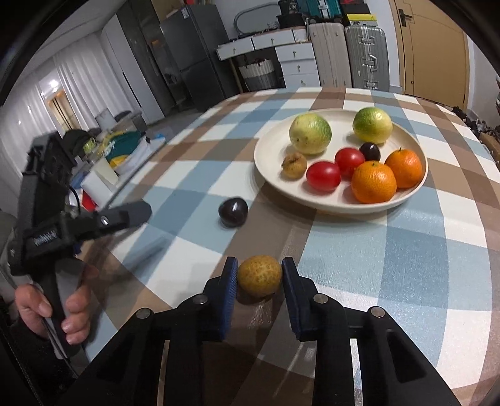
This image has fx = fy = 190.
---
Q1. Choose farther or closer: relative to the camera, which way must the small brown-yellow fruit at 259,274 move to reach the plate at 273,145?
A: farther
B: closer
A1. A

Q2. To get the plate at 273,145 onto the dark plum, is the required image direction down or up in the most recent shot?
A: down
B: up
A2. A

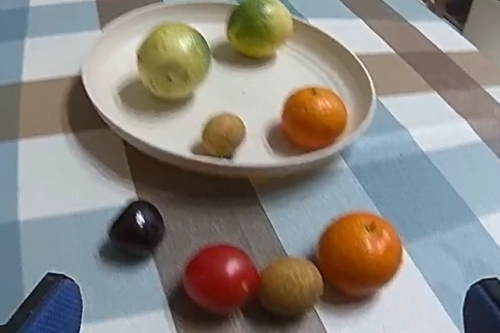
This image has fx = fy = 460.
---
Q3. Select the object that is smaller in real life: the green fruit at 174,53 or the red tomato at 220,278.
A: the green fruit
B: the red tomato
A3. B

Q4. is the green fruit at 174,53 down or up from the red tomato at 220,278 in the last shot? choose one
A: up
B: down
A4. A

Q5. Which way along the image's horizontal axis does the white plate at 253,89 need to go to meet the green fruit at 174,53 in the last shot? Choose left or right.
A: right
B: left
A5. B

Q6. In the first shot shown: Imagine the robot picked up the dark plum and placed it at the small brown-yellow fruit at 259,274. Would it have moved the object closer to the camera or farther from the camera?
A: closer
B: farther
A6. A

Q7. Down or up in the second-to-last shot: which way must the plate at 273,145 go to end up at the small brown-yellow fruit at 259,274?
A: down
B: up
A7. A

